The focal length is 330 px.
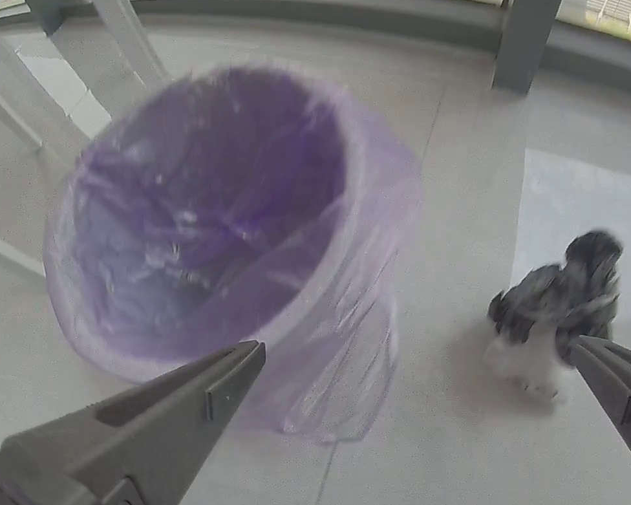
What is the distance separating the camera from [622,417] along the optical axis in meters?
0.057

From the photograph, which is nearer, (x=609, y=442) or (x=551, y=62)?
(x=609, y=442)

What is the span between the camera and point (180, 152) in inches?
10.67

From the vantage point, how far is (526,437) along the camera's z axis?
0.303 metres

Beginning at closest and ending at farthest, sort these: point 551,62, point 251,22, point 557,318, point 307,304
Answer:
point 307,304, point 557,318, point 551,62, point 251,22

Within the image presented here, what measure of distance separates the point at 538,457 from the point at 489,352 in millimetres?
135

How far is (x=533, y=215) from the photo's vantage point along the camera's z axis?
378mm

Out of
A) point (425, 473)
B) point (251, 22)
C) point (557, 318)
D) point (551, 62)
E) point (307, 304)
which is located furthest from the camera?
point (251, 22)

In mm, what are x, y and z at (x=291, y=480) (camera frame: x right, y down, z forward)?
(-39, 250, 353)

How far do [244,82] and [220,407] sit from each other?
0.750 ft

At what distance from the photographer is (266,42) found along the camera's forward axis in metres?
0.619

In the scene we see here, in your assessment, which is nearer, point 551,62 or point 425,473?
point 425,473

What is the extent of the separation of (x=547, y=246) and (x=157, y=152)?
17.27 inches

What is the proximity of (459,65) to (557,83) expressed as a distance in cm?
18.6

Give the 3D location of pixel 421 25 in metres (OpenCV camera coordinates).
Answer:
(0.173, -0.407, 0.494)

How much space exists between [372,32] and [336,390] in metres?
0.609

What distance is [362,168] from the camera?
185 mm

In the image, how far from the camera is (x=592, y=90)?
40.7 centimetres

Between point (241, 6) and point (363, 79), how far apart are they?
0.370 meters

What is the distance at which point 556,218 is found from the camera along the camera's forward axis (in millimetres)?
367

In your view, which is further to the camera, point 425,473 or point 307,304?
point 425,473

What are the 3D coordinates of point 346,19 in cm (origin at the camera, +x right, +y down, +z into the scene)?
(3.8, -44.8, 55.5)

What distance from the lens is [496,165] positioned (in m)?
0.414
